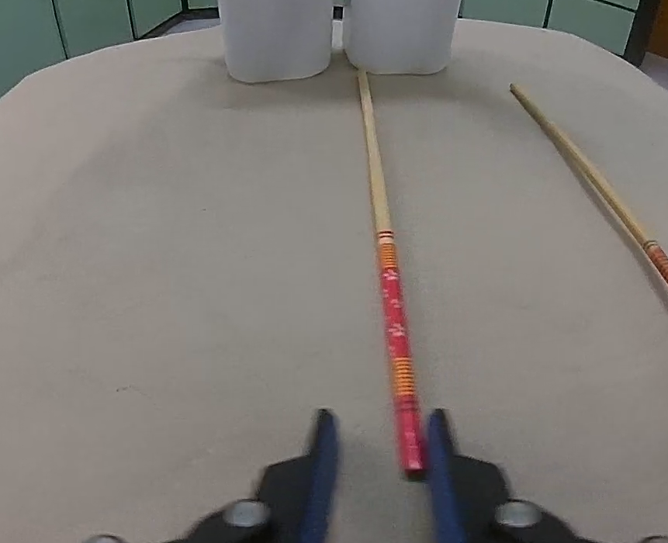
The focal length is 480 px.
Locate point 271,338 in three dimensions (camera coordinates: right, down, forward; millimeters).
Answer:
(-19, 20, 144)

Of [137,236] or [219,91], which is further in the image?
[219,91]

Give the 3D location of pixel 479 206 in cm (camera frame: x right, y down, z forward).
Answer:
(5.9, -2.7, 18.6)

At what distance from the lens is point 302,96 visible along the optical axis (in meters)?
0.256

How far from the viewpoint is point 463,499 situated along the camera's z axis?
81 mm

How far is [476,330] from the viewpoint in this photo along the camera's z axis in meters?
0.144

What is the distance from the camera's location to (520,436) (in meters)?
0.119

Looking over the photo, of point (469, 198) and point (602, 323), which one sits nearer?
point (602, 323)

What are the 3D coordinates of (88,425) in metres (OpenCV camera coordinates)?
(-0.075, 0.044, 0.124)

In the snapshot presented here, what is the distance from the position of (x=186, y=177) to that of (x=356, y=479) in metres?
0.151

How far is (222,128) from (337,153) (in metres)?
0.066

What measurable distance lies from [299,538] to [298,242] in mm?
115

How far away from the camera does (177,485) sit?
0.112 m

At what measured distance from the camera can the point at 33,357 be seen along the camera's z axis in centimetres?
14.1

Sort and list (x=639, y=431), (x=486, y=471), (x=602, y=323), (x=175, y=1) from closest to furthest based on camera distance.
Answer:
(x=486, y=471) < (x=639, y=431) < (x=602, y=323) < (x=175, y=1)

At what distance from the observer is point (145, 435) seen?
4.82 inches

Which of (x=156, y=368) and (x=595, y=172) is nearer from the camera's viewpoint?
(x=156, y=368)

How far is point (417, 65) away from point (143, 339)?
0.743 ft

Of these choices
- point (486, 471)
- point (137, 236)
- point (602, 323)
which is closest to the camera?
point (486, 471)

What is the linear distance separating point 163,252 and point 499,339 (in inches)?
4.86

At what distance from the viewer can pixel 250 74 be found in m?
0.265

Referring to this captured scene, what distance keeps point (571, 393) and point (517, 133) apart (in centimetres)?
15.3

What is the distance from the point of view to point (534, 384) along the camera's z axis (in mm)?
130
